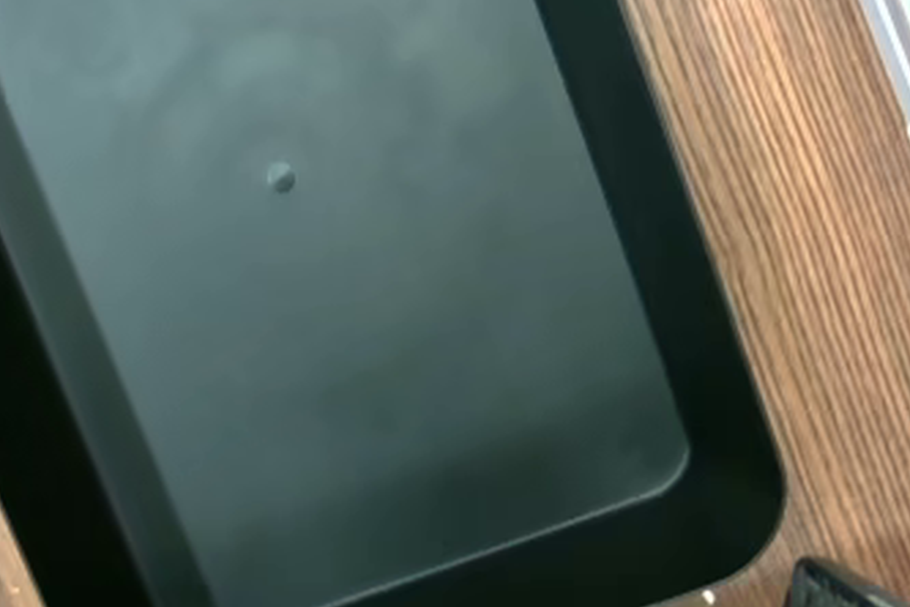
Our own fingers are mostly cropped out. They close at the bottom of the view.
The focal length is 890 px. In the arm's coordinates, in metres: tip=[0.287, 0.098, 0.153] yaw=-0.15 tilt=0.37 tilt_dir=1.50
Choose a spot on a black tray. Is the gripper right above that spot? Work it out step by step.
Black tray: pixel (321, 304)
Going straight down, the gripper lands at: (372, 359)
Offset right in the image ≈ -0.016 m
Offset up in the image ≈ 0.016 m
Image right, in the arm's axes = (cos(yaw), sin(yaw)) = (cos(-0.15), sin(-0.15)) = (0.989, -0.149)
Image up, in the arm's axes = (-sin(yaw), cos(yaw)) = (0.149, 0.989)
Move = offset right × image right + offset up × image up = -0.016 × (0.989, -0.149) + 0.016 × (0.149, 0.989) = (-0.013, 0.018) m
Goal = tip + move = (0.287, 0.098) + (-0.013, 0.018) = (0.274, 0.116) m
Length of the move = √((-0.013)² + 0.018²) = 0.022 m
Lined up (within 0.02 m)? 0.022 ≥ 0.02, so no
